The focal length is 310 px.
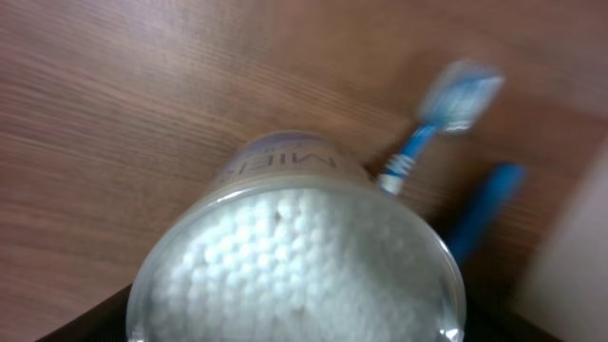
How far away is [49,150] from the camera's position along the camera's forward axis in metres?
0.17

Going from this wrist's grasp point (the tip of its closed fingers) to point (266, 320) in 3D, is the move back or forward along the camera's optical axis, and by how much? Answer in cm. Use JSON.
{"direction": "back", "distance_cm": 2.3}

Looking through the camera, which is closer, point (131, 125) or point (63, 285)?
point (131, 125)

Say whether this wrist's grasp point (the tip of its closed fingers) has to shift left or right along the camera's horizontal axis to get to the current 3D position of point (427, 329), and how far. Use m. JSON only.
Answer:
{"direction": "right", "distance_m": 0.031}

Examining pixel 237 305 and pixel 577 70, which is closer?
pixel 237 305

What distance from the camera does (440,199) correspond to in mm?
195

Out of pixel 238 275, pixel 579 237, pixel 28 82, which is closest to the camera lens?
pixel 238 275

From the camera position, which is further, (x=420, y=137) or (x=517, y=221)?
(x=517, y=221)

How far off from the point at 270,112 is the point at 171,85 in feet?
0.18

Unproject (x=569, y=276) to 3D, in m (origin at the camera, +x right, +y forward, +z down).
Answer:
(0.158, 0.183, 0.063)

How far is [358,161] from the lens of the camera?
183 mm

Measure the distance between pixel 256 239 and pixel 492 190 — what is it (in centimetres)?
17.0

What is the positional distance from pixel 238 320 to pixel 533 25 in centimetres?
20.7

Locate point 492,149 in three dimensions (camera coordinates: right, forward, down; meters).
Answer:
(0.115, 0.188, -0.014)

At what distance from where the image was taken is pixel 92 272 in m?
0.19

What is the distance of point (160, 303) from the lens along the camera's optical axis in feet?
0.23

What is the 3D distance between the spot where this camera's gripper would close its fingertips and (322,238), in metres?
0.03

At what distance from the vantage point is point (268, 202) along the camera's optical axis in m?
0.07

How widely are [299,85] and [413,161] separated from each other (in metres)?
0.08

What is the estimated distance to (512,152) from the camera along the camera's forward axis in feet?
0.62

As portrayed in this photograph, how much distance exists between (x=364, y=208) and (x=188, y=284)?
42mm

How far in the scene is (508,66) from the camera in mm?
174

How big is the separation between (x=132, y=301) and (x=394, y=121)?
0.506ft

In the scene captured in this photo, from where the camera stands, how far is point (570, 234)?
0.19m

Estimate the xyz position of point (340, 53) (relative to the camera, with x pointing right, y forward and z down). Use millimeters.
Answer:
(19, 166, -64)

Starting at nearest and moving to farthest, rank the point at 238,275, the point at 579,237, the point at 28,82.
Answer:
the point at 238,275, the point at 28,82, the point at 579,237

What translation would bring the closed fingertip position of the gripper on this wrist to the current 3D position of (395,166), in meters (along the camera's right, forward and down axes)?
(0.053, 0.081, -0.037)
